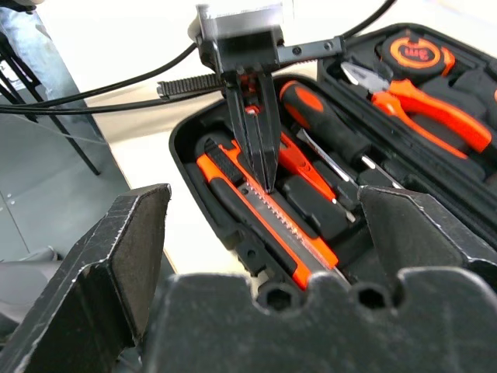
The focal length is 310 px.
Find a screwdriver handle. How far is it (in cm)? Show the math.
Location: (307, 106)
Opposite edges: (311, 132), (333, 110)
Size in pixels = √((333 - 311)² + (132 - 110)²) = 31 px
Real size ≈ 2.4 cm
Depth = focal length · real size / size in pixels = 310 · 2.4 / 31 = 24.0 cm
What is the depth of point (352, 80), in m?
0.270
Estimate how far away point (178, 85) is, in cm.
22.8
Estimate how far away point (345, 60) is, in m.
0.285
